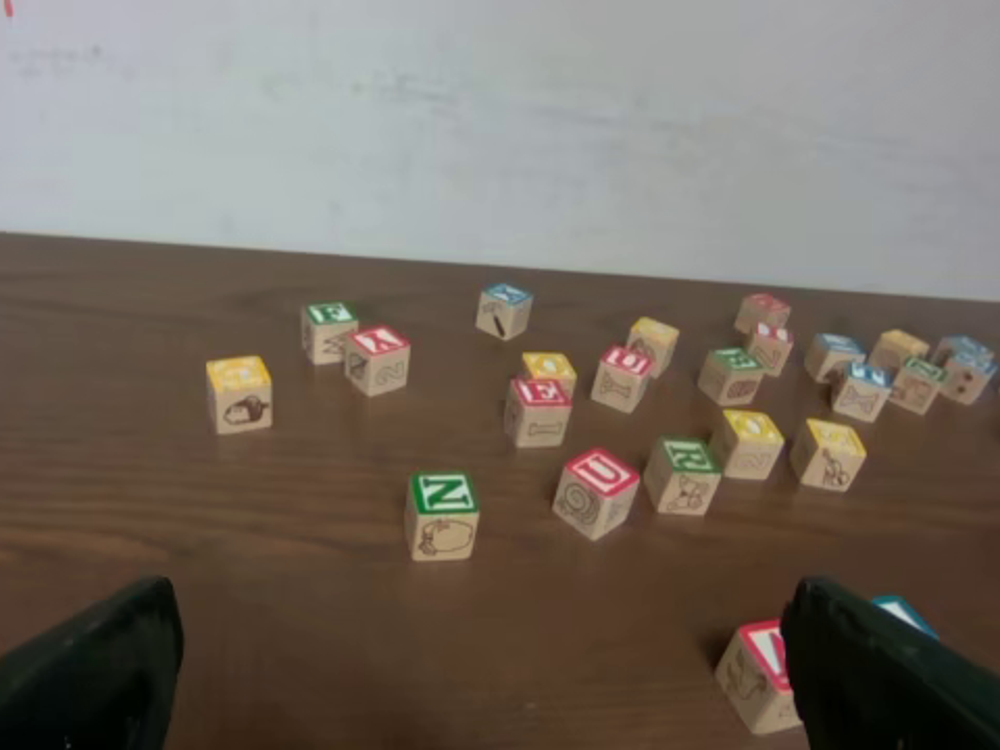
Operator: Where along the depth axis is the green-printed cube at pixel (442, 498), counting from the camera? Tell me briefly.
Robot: The green-printed cube at pixel (442, 498) sits 31.1cm from the camera.
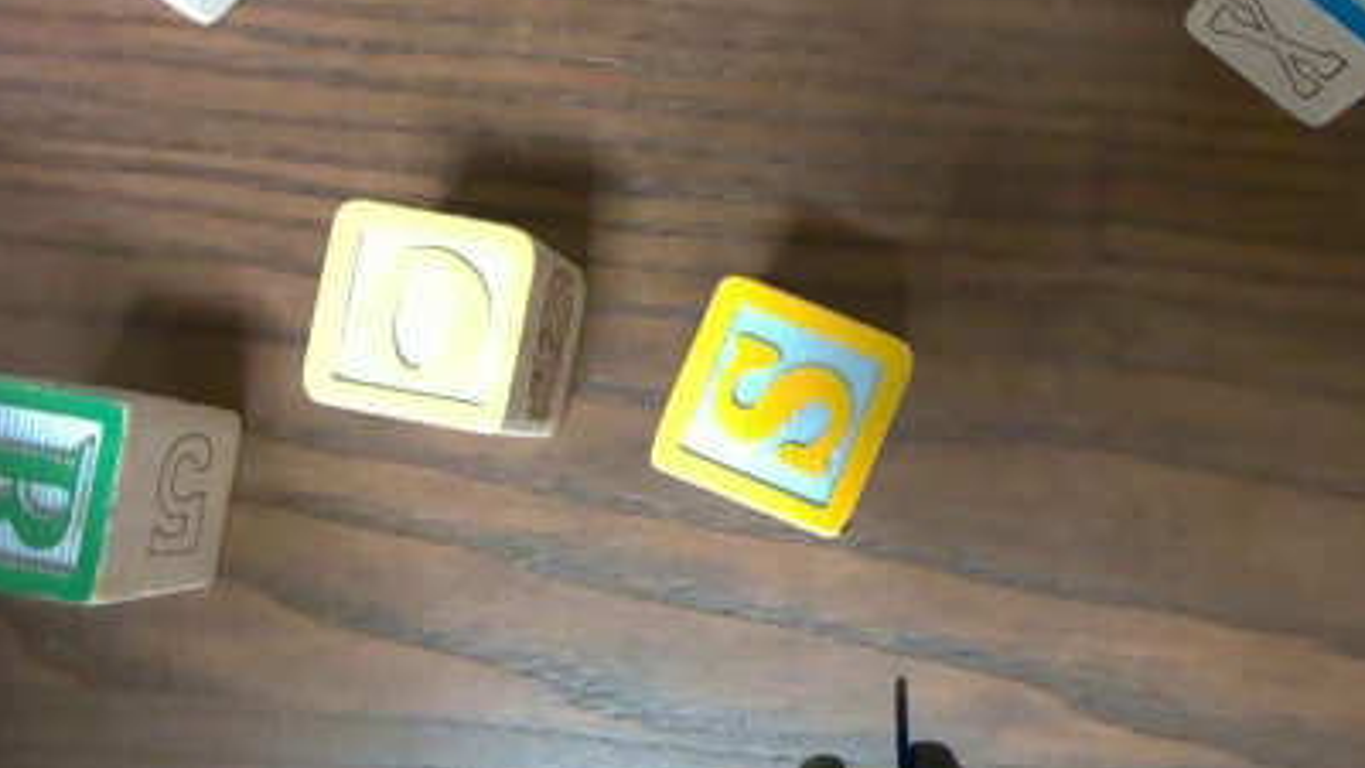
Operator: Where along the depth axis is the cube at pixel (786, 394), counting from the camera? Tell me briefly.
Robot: The cube at pixel (786, 394) sits 15.7cm from the camera.
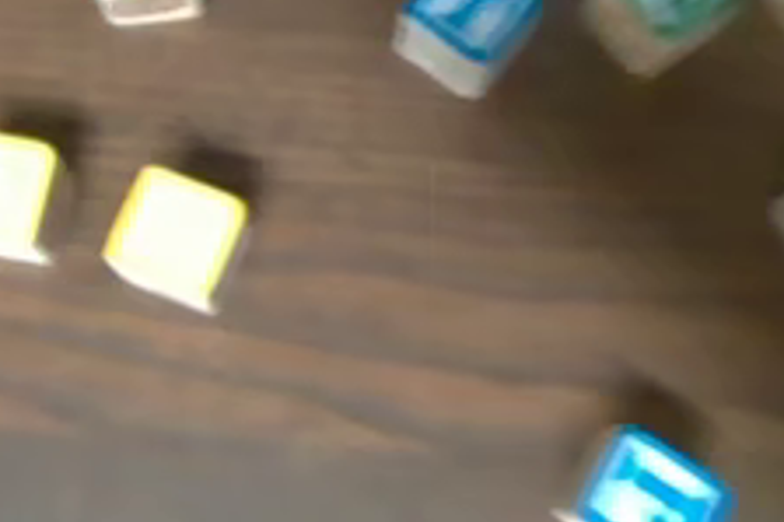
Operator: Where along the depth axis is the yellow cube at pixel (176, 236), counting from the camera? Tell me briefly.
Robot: The yellow cube at pixel (176, 236) sits 31.6cm from the camera.
